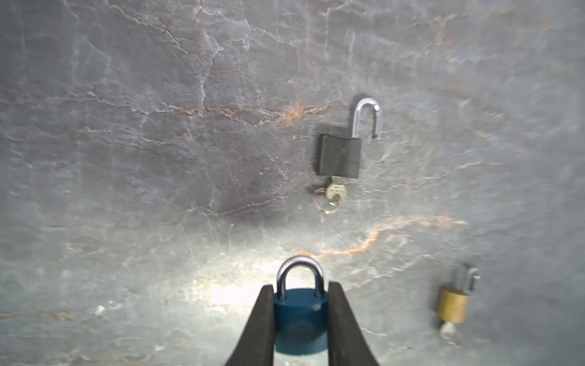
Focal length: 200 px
Which of the two, the blue padlock near x=300, y=316 or point x=313, y=112, is further from the camera?
(A) the blue padlock near x=300, y=316
(B) point x=313, y=112
B
distance camera the black padlock near x=339, y=155
(A) 51 cm
(B) 22 cm
(C) 15 cm
(D) 34 cm
C
Is point x=459, y=232 less than 10 cm away from where the picture was taken?
(A) Yes
(B) No
B
How far is point x=308, y=323 from where the picture was taken?
(A) 2 cm
(B) 4 cm
(C) 8 cm
(D) 1 cm
C
Is point x=481, y=98 nearer than 10 cm to the camera or not?
(A) Yes
(B) No
B
Determine whether point x=162, y=103 is located at a distance greater than 30 cm from the camera.
(A) Yes
(B) No
B
Estimate, in the real 3D scene, the distance from point x=313, y=112 to the blue padlock near x=300, y=316.
(A) 12 cm
(B) 21 cm
(C) 34 cm
(D) 7 cm
A
